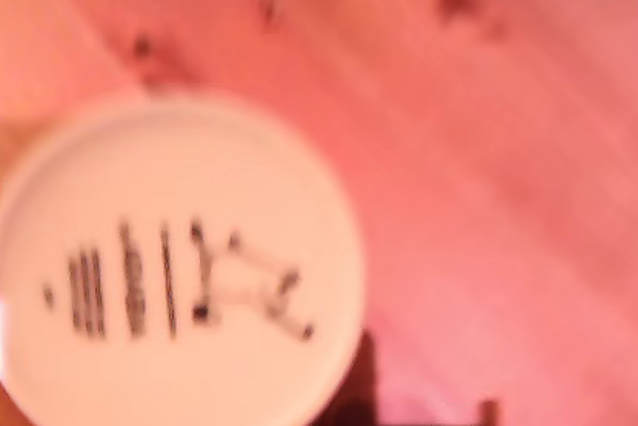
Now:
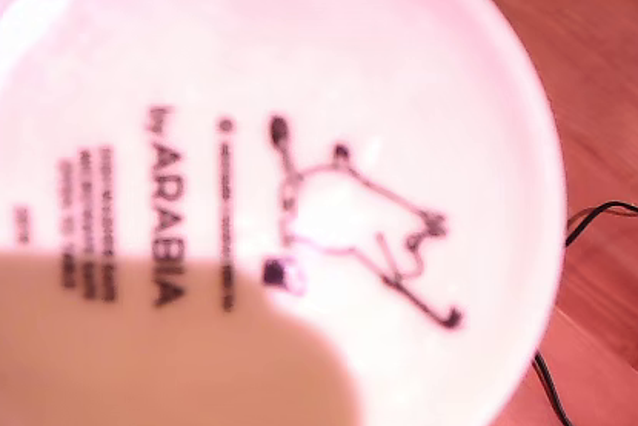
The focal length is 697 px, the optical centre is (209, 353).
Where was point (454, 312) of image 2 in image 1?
moved
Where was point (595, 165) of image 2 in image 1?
out of view
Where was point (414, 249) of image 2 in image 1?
moved
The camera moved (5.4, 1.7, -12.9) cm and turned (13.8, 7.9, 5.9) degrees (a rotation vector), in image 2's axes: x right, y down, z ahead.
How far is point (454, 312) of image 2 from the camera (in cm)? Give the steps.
Same point in image 1: it moved, so can't triangulate
Estimated depth ≈ 7.6 cm
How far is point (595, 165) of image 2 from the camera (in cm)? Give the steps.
Same point in image 1: out of view, so can't triangulate
Estimated depth ≈ 40.6 cm
